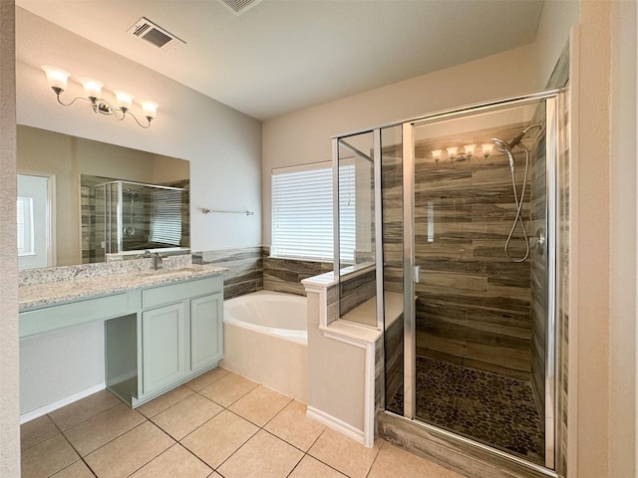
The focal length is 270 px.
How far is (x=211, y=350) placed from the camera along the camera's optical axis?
89.9 inches

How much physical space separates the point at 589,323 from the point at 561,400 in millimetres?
437

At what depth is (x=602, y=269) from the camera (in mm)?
1030

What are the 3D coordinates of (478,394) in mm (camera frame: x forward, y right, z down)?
(1946, 1168, 1146)

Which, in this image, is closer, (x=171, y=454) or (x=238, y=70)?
(x=171, y=454)

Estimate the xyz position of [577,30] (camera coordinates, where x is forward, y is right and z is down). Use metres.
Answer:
(1.06, 1.03, -0.83)

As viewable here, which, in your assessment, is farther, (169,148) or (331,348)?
(169,148)

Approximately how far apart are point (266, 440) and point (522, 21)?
3193 mm

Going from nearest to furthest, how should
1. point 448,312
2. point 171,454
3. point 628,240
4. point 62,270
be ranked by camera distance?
point 628,240 < point 171,454 < point 62,270 < point 448,312

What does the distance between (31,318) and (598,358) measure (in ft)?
8.56

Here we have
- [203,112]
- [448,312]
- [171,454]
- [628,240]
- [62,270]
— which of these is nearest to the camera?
[628,240]

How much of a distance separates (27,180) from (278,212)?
214cm

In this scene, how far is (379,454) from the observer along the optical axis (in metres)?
1.50

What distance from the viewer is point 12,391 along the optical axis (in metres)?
0.61

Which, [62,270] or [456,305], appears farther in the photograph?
[456,305]

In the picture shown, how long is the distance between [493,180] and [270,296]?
97.8 inches

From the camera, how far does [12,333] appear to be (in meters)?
0.61

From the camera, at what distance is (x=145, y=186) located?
7.67 feet

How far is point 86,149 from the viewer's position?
1.97 metres

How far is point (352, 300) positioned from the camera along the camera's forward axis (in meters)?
1.89

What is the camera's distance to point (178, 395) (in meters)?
2.03

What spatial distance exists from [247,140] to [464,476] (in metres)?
3.46

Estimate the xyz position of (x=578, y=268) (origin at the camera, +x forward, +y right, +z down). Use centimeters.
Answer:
(107, 105, 12)
